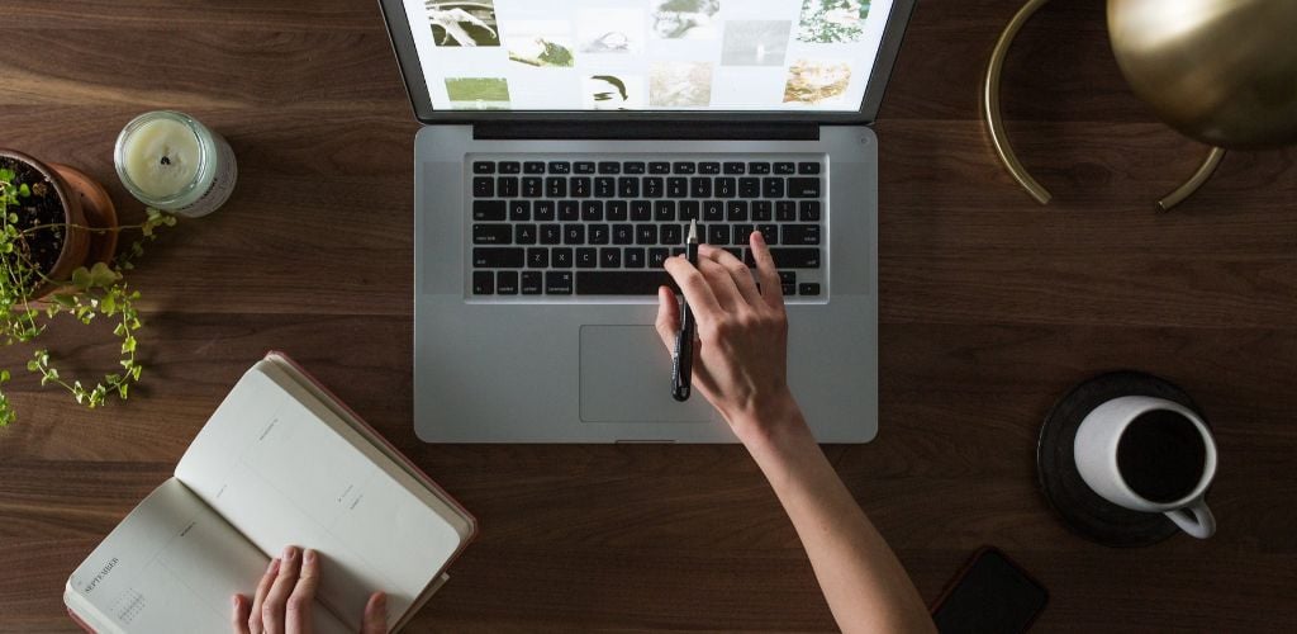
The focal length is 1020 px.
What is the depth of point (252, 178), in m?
0.841
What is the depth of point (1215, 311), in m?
0.833
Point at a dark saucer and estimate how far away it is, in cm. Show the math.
Pixel: (1069, 478)
Edges: (1097, 542), (1100, 374)
Size in pixels = sqrt((1100 - 1097)**2 + (542 - 374)**2) = 168 px
Physical size ~ 13.2 cm
Depth = focal length * physical size / size in pixels = 1020 * 13.2 / 168 = 80.1 cm
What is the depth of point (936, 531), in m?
0.827
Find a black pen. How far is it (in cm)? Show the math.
Pixel: (685, 334)
Edges: (680, 401), (694, 219)
Size in pixels = sqrt((694 - 680)**2 + (401 - 219)**2) = 183 px
Physical size ~ 13.4 cm
Depth = focal length * physical size / size in pixels = 1020 * 13.4 / 183 = 74.7 cm
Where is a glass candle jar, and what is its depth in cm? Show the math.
Pixel: (175, 164)
Edges: (117, 138), (232, 190)
Size in pixels = sqrt((232 - 117)**2 + (190 - 138)**2) = 126 px
Physical size ~ 9.9 cm
Depth = focal length * physical size / size in pixels = 1020 * 9.9 / 126 = 80.1 cm
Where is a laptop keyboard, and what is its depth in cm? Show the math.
Pixel: (637, 219)
Edges: (471, 230), (823, 212)
Size in pixels = sqrt((823 - 471)**2 + (230 - 212)**2) = 352 px
Physical size ~ 28.0 cm
Depth = focal length * physical size / size in pixels = 1020 * 28.0 / 352 = 81.1 cm
